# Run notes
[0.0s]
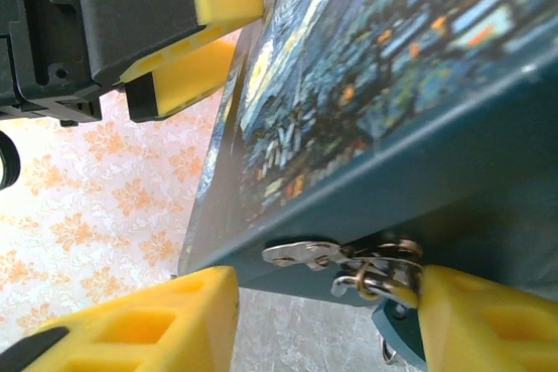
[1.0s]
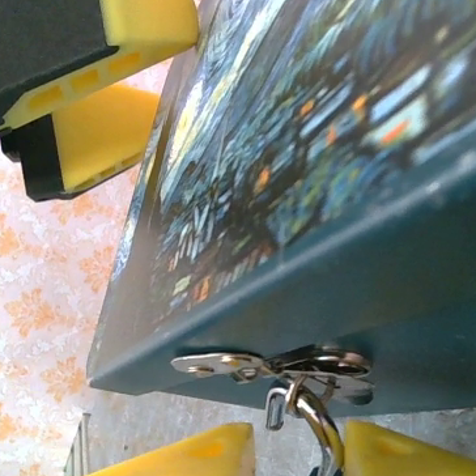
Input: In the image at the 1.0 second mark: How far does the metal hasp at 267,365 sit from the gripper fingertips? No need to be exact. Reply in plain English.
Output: That's about 2 centimeters.
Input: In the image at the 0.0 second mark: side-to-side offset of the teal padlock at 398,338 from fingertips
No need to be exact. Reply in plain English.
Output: Around 2 centimeters to the right.
